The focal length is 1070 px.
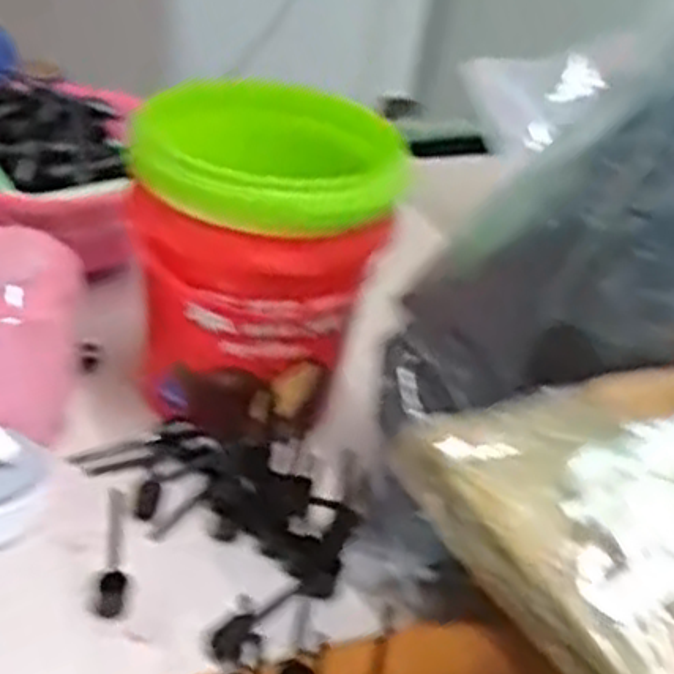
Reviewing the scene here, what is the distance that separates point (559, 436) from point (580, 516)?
0.041 m

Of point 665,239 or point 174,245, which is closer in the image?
point 665,239

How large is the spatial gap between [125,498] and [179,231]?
12.8 centimetres

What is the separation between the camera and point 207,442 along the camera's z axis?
53.5cm

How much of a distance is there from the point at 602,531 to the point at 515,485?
32mm

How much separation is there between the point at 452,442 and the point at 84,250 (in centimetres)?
36.3

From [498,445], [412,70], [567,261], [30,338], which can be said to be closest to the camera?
[498,445]

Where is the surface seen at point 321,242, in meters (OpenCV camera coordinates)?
(-0.008, -0.043, 0.492)

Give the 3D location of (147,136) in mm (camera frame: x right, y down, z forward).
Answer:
(-99, -105, 559)

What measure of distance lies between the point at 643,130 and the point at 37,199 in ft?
1.204

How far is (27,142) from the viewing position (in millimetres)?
648

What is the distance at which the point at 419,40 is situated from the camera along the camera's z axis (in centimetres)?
180.4

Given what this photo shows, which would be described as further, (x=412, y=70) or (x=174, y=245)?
(x=412, y=70)

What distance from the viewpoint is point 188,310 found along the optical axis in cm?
51.1

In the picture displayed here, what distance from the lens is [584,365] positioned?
41.9 centimetres

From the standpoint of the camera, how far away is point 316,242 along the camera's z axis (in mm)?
491

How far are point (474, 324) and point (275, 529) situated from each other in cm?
13.1

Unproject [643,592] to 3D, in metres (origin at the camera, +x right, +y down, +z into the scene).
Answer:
(0.083, 0.070, 0.291)

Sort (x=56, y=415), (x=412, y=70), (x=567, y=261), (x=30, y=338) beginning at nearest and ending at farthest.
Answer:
(x=567, y=261), (x=30, y=338), (x=56, y=415), (x=412, y=70)

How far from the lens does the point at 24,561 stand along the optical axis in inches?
18.22

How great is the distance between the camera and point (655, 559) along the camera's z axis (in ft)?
0.971

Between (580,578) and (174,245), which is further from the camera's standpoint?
(174,245)

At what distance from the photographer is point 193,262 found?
494mm
